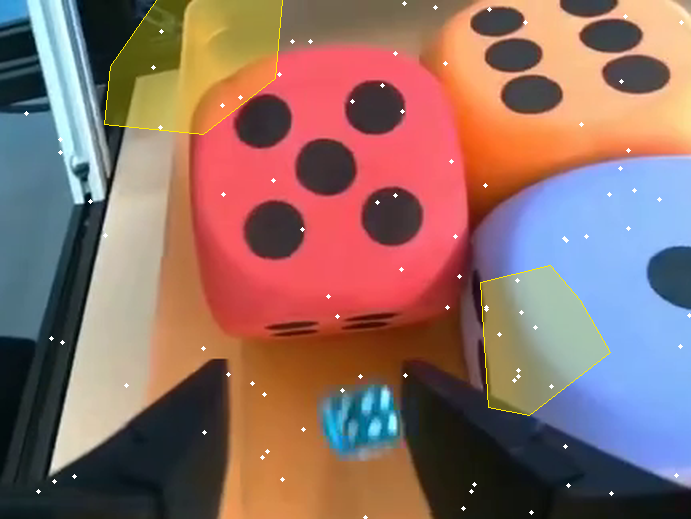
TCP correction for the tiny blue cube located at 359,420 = right by 1.0 centimetres, down by 2.1 centimetres
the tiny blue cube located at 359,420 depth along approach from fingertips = 1.2 centimetres
